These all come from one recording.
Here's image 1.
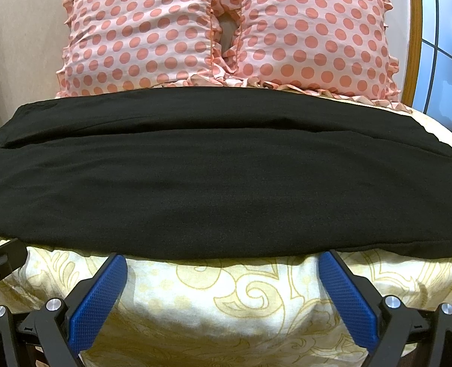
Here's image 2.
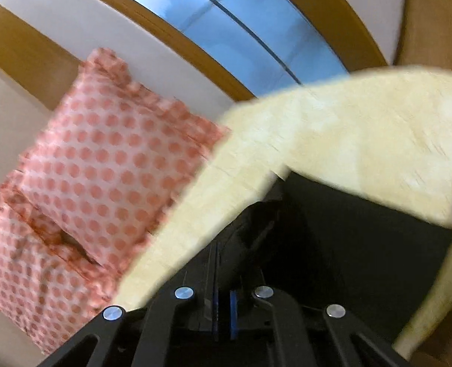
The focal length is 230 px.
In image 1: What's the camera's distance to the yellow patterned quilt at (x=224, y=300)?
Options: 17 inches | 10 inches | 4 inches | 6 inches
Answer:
4 inches
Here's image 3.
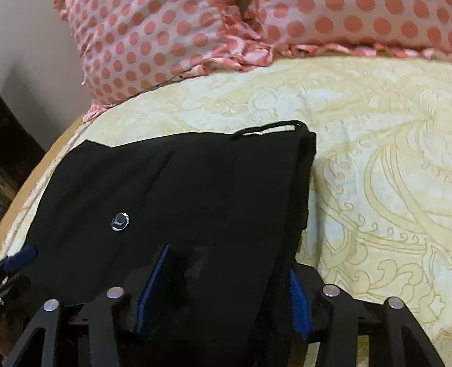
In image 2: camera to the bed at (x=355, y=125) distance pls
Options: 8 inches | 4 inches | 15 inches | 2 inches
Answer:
8 inches
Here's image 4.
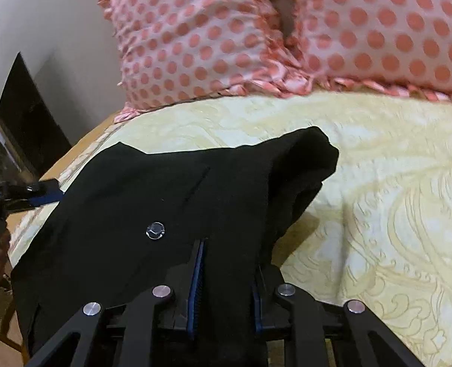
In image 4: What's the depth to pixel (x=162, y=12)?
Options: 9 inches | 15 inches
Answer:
15 inches
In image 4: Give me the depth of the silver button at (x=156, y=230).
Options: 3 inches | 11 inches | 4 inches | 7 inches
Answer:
7 inches
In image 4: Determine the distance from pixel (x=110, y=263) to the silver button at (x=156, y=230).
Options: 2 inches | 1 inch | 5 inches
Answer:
2 inches
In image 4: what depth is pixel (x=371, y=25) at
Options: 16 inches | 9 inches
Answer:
9 inches
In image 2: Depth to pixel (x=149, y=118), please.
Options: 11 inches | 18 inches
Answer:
18 inches
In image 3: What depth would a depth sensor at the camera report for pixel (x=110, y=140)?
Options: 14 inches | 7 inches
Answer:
14 inches
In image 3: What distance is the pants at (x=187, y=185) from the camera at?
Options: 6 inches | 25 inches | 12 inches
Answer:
6 inches
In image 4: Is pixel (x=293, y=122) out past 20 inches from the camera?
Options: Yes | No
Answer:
No
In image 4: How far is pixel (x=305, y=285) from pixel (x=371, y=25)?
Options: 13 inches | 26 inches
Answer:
13 inches
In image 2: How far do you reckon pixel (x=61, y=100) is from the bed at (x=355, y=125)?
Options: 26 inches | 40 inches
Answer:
26 inches
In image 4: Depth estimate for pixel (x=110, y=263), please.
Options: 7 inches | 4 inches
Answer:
7 inches
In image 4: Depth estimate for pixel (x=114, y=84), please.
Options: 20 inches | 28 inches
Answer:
28 inches
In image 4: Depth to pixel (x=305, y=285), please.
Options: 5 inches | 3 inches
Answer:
5 inches
